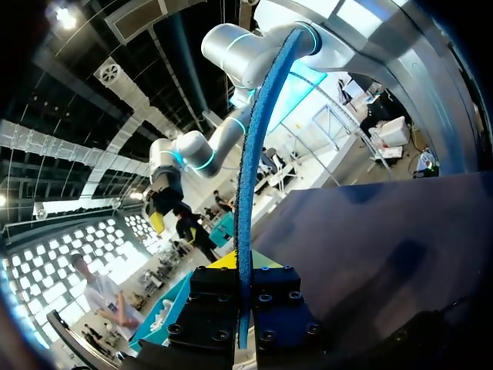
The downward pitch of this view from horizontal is 2 deg.
